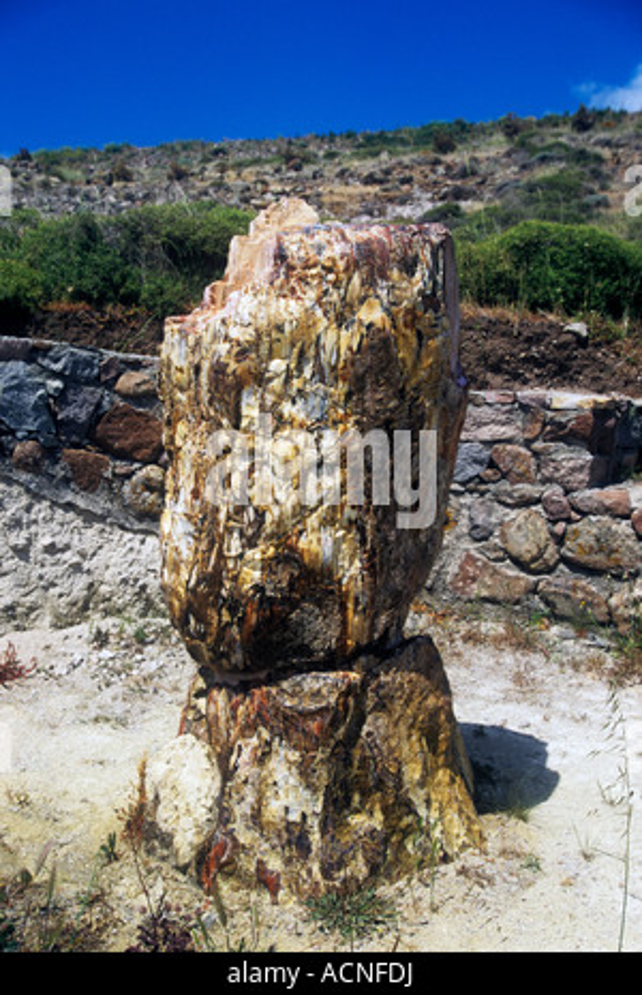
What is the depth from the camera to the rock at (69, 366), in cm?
508.0
